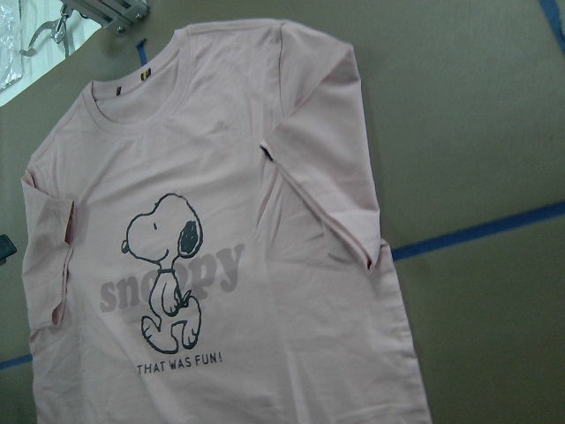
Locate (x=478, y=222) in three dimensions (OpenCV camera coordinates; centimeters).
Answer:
(15.0, 0.9, 31.4)

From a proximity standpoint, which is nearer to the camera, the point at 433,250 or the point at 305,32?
the point at 433,250

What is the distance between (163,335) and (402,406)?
256 millimetres

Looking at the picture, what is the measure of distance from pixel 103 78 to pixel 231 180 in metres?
0.27

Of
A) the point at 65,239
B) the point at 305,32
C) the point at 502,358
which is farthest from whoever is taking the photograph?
the point at 65,239

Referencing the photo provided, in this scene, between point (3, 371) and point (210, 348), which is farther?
point (3, 371)

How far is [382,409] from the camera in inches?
12.93

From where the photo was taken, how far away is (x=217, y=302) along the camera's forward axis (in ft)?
1.37

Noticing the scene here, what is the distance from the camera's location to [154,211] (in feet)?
1.55

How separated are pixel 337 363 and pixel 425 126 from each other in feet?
0.70

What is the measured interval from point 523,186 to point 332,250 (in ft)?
0.51

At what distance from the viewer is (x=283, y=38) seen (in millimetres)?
418

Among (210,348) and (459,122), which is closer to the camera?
(459,122)

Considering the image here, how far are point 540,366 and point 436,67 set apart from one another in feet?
0.80

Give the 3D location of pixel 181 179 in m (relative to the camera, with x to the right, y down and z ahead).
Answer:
(-0.115, -0.035, 0.460)

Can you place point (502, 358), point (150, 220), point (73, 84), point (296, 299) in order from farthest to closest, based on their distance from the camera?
point (73, 84), point (150, 220), point (296, 299), point (502, 358)

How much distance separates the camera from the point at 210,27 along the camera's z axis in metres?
0.47

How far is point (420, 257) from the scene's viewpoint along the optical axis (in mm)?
331

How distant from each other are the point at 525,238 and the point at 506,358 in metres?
0.09

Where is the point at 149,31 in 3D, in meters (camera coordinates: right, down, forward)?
(-0.169, -0.226, 0.515)

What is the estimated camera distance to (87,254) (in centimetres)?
51.7

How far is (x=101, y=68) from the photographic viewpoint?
0.55 metres

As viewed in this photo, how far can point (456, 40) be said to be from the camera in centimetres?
33.9
